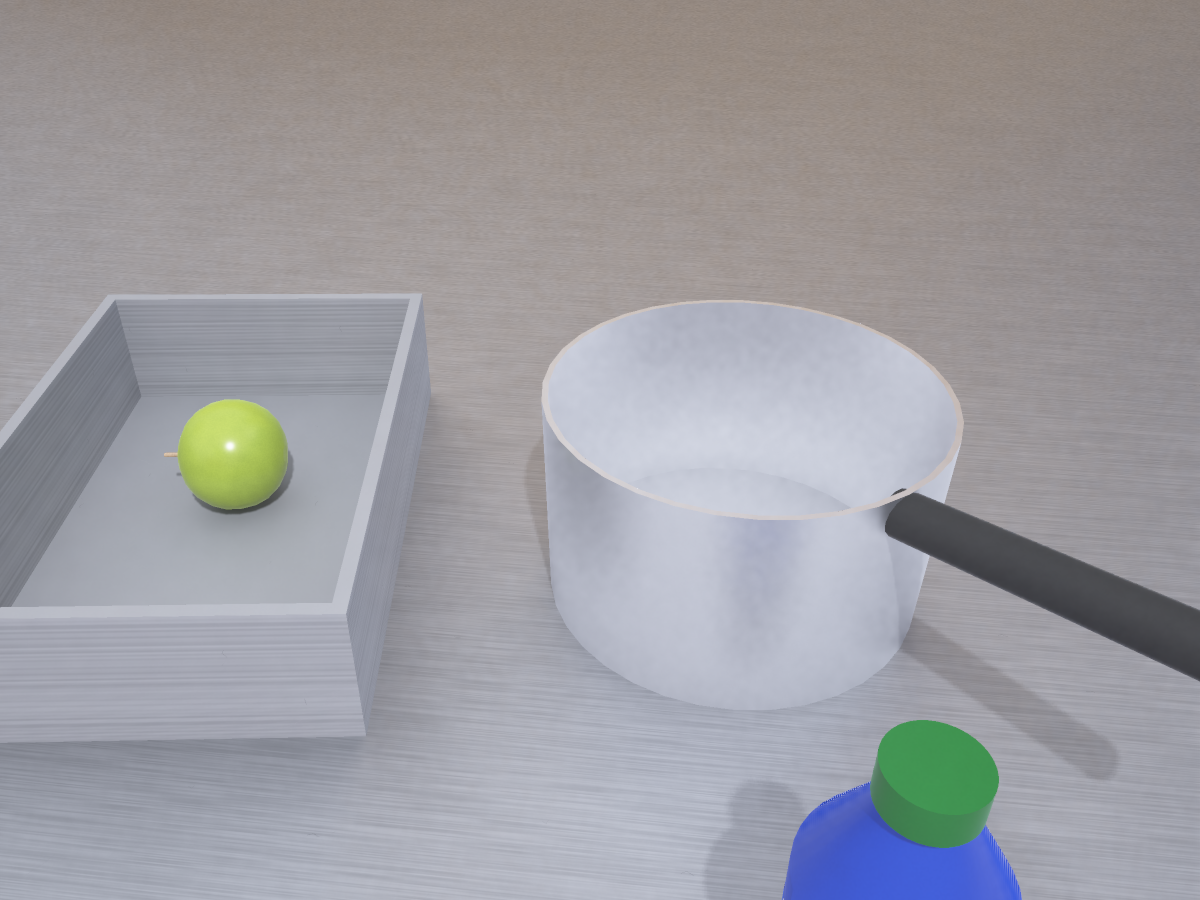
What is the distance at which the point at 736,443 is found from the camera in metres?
0.642

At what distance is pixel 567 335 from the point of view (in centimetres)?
80.0

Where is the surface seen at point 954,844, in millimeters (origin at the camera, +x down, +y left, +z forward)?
(99, -89, 266)

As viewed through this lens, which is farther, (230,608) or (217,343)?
(217,343)

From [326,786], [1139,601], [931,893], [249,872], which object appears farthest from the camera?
[326,786]

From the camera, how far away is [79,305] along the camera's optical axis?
32.74 inches

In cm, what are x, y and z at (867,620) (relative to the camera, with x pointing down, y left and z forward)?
(7.7, -12.1, 48.3)

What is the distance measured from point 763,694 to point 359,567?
0.193m

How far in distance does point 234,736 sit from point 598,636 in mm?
172

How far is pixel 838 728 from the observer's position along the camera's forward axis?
489mm

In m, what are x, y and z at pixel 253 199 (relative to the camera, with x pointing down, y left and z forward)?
(-0.240, 0.332, 1.020)

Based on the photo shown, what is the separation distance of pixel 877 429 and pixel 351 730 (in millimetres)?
316

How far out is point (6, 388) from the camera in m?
0.728

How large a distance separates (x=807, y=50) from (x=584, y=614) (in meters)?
1.233

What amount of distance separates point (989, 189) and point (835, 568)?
749mm

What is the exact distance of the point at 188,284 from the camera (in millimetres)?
865

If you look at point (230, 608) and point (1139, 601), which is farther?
point (230, 608)

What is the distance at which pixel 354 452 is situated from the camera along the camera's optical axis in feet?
2.177

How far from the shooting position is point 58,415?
598 millimetres

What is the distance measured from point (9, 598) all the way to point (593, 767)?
0.315m

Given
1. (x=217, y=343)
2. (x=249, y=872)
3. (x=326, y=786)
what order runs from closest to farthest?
(x=249, y=872) → (x=326, y=786) → (x=217, y=343)

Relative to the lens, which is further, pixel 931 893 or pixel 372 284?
pixel 372 284

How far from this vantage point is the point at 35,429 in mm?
571
